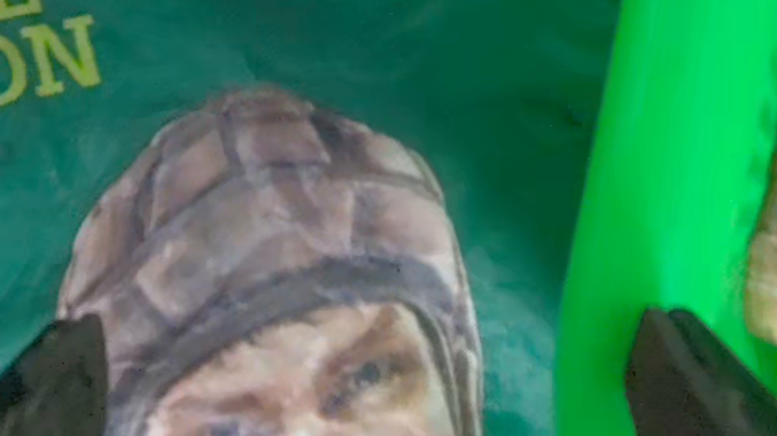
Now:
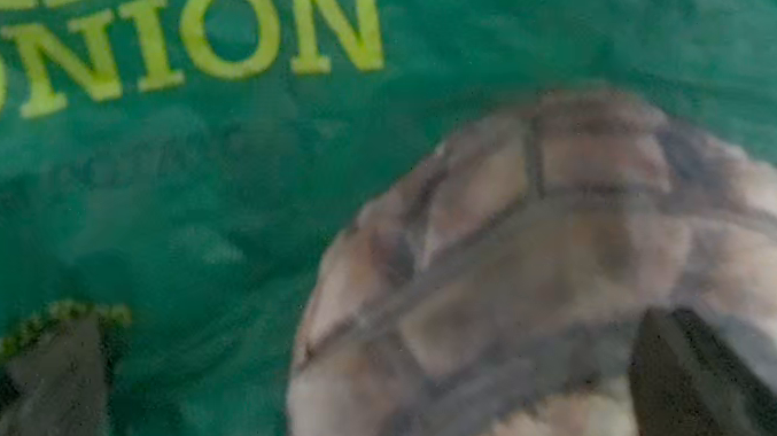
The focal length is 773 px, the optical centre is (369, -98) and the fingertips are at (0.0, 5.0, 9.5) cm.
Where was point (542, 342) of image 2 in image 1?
[257, 287]
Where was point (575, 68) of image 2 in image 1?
[241, 73]
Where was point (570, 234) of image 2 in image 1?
[268, 201]
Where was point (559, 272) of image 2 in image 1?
[263, 231]
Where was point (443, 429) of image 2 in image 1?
[180, 359]
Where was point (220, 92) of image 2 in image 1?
out of view
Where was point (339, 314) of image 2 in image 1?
[91, 277]
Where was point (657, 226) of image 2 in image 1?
[327, 189]
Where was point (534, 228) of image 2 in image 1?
[236, 199]
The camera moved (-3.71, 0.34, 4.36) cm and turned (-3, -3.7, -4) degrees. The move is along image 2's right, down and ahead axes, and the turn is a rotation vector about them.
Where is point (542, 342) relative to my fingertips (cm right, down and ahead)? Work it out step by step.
Same point in image 1: (257, 287)
Lens distortion: small
With the camera's turn undone = (257, 287) rotated by (3, 3.7, 4) degrees = (285, 228)
Parallax in x = 285 - 542 = -257 px
Pixels from centre = 285 - 369 = -84 px
Depth = (focal length * move right - pixels from centre * move ahead) / parallax = (773 * (-3.71) - (-84) * 4.36) / (-257) = (-2867.83 - (-366.24)) / (-257) = -2501.59 / (-257) = 9.7 cm
Right of the camera: about 2.2 cm
Down from the camera: about 5.2 cm
Offset = (right, down, depth) - fingertips = (2.2, 5.2, 9.7) - (0.0, 5.0, 9.5) = (2.2, 0.2, 0.2) cm
Between the fingers? maybe
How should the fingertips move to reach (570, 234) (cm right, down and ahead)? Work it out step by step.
Same point in image 1: (268, 201)
Lens distortion: small
With the camera's turn undone = (268, 201) rotated by (3, 3.7, 4) degrees = (301, 148)
Parallax in x = 301 - 570 = -269 px
Pixels from centre = 301 - 369 = -68 px
Depth = (focal length * move right - pixels from centre * move ahead) / parallax = (773 * (-3.71) - (-68) * 4.36) / (-269) = (-2867.83 - (-296.48)) / (-269) = -2571.35 / (-269) = 9.6 cm
Right of the camera: about 2.5 cm
Down from the camera: about 3.8 cm
Offset = (right, down, depth) - fingertips = (2.5, 3.8, 9.6) - (0.0, 5.0, 9.5) = (2.5, -1.2, 0.1) cm
Between the fingers? maybe
